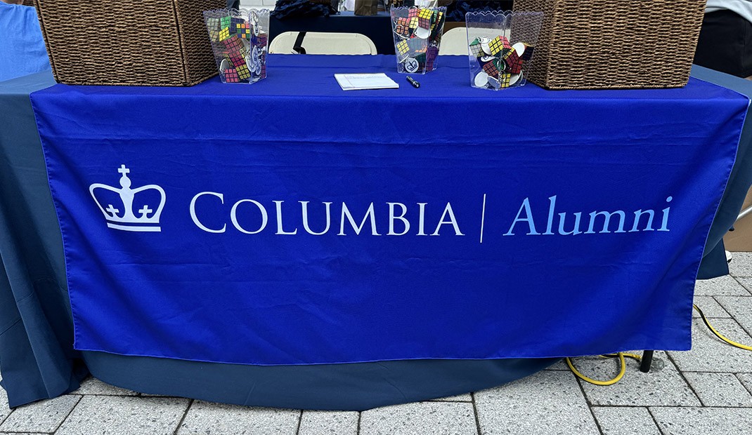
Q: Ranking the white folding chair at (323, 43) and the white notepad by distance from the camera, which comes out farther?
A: white folding chair
